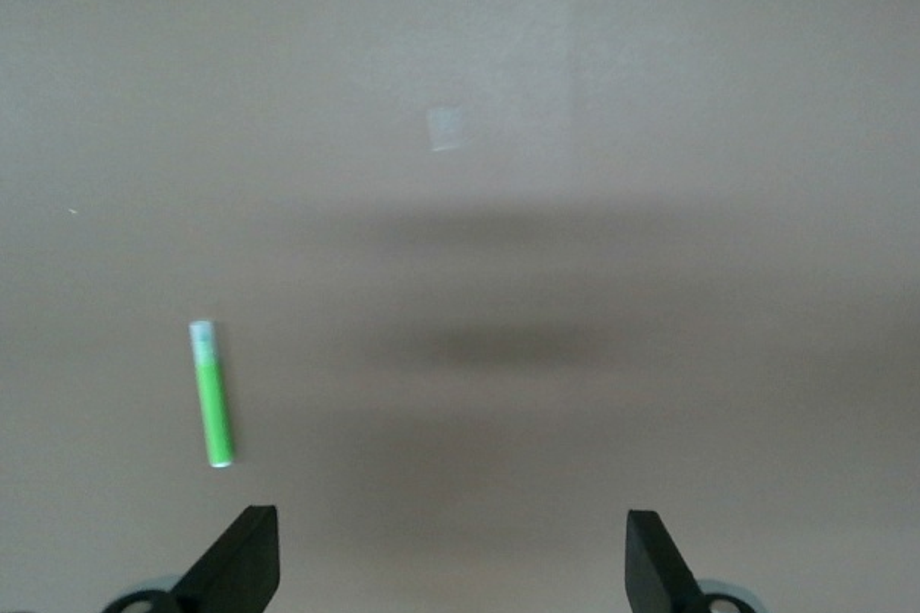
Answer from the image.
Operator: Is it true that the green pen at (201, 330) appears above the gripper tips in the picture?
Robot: Yes.
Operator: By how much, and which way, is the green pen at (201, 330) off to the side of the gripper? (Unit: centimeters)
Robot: Left 23.1 cm.
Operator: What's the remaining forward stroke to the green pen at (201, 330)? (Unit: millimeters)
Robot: About 324 mm.
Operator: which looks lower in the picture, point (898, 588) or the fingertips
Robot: Point (898, 588).
